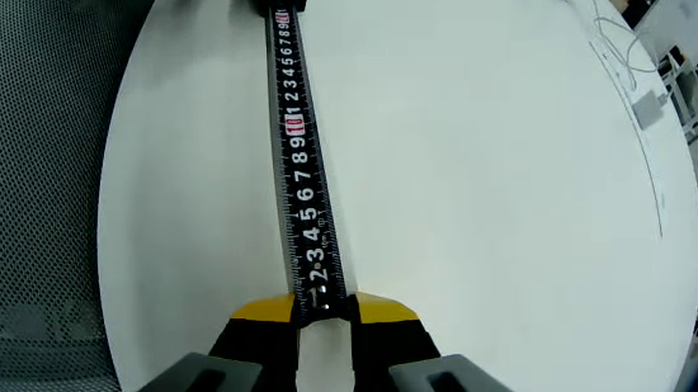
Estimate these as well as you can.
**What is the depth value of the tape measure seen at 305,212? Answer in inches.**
Approximately 5.0in.

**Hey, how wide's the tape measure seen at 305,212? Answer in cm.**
About 2.4cm across.

